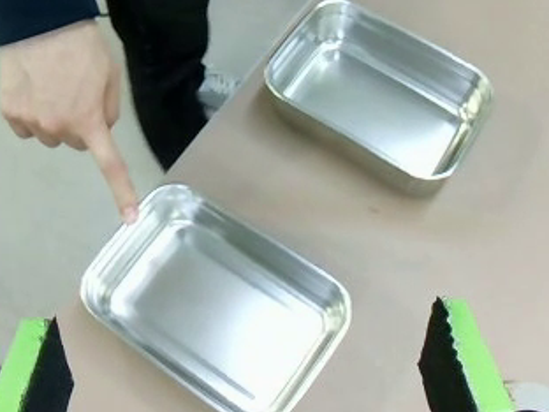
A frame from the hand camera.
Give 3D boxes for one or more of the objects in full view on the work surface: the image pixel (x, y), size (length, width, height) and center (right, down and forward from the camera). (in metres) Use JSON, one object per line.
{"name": "rectangular metal tray", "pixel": [402, 104], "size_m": [0.188, 0.145, 0.057], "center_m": [0.090, -0.096, 0.565]}

